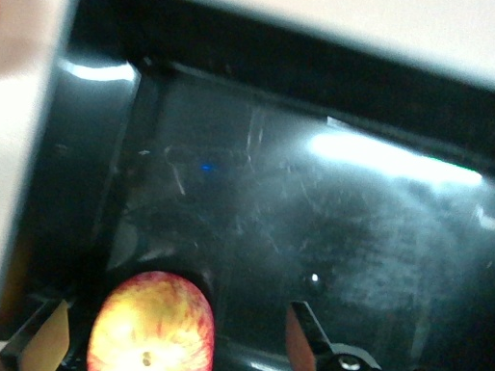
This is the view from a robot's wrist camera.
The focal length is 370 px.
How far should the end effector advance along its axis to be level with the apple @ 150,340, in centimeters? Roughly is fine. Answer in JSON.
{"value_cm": 2}
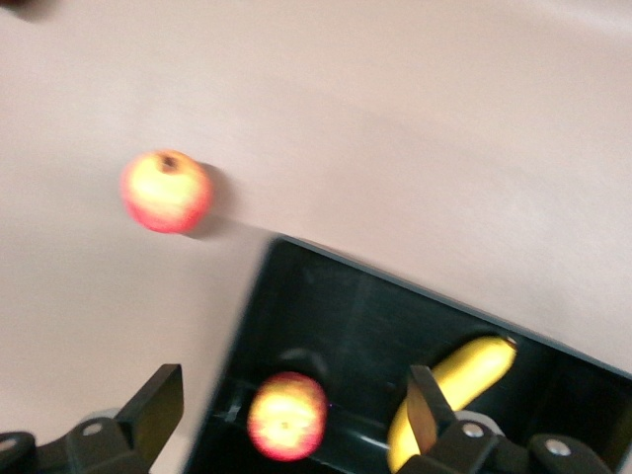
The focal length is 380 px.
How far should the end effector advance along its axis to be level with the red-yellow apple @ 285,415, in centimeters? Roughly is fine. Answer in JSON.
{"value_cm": 17}
